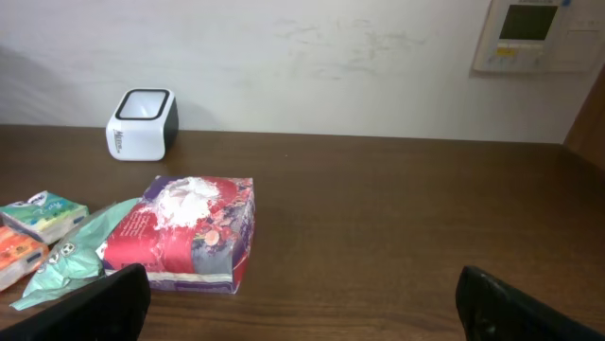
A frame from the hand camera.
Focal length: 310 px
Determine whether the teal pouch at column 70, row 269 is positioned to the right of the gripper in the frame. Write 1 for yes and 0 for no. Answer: 0
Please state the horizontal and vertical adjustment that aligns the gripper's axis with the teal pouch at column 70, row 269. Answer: 20.0 centimetres to the left; 11.7 centimetres down
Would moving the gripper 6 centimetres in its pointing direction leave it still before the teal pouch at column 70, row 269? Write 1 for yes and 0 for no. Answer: 1
